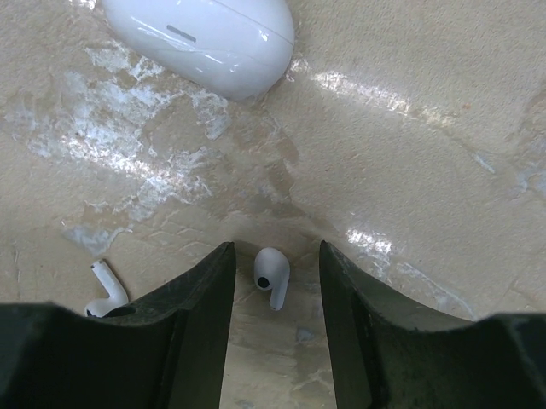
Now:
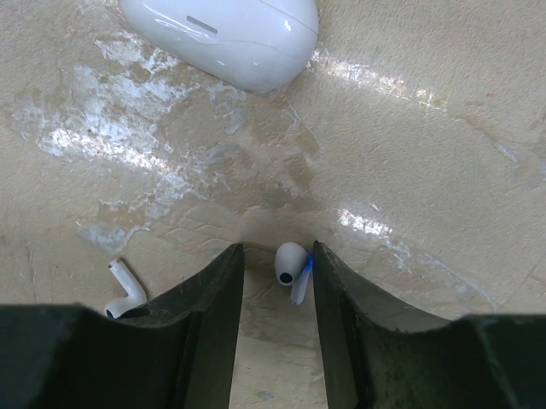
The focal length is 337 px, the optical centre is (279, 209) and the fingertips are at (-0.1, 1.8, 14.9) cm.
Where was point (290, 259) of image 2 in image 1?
[269, 265]
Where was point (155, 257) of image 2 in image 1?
[138, 259]
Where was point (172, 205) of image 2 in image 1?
[155, 208]
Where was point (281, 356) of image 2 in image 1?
[260, 364]
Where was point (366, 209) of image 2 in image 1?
[345, 216]
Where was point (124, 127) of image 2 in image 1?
[111, 131]
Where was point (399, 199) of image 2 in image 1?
[378, 207]
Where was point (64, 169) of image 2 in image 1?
[51, 171]
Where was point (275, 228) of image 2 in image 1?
[256, 233]
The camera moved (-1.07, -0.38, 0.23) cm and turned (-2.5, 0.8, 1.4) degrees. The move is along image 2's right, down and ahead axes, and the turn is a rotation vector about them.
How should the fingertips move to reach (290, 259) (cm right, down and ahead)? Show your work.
Match in image 1: (269, 265)
Lens distortion: small
With the camera's turn undone = (269, 265) rotated by (2.5, -0.8, -1.4) degrees = (266, 250)
Shift in x = 266 − 290 = -24 px
Pixels from centre = 266 − 279 = -13 px
Depth = (focal length × move right − pixels from centre × move ahead) / shift = (337 × (-1.07) − (-13) × 0.23) / (-24) = (-360.59 − (-2.99)) / (-24) = -357.6 / (-24) = 14.9 cm
Right of the camera = (x − centre x) × depth / focal length = (290 − 279) × 14.9 / 337 = 0.5 cm
Down from the camera = (y − centre y) × depth / focal length = (259 − 209) × 14.9 / 337 = 2.2 cm
Offset = (right, down, depth) − fingertips = (0.5, 2.2, 14.9) − (-0.1, 1.8, 14.9) = (0.6, 0.4, 0.0) cm
Would closing now pinch that exact spot? yes
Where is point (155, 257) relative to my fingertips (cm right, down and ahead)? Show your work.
Match in image 1: (138, 259)
Lens distortion: small
With the camera's turn undone = (138, 259) rotated by (2.5, -0.8, -1.4) degrees = (134, 248)
Shift in x = 134 − 155 = -21 px
Pixels from centre = 134 − 279 = -145 px
Depth = (focal length × move right − pixels from centre × move ahead) / shift = (337 × (-1.07) − (-145) × 0.23) / (-21) = (-360.59 − (-33.35)) / (-21) = -327.24 / (-21) = 15.6 cm
Right of the camera = (x − centre x) × depth / focal length = (155 − 279) × 15.6 / 337 = -5.7 cm
Down from the camera = (y − centre y) × depth / focal length = (257 − 209) × 15.6 / 337 = 2.2 cm
Offset = (right, down, depth) − fingertips = (-5.7, 2.2, 15.6) − (-0.1, 1.8, 14.9) = (-5.6, 0.4, 0.7) cm
Would closing now pinch that exact spot? no
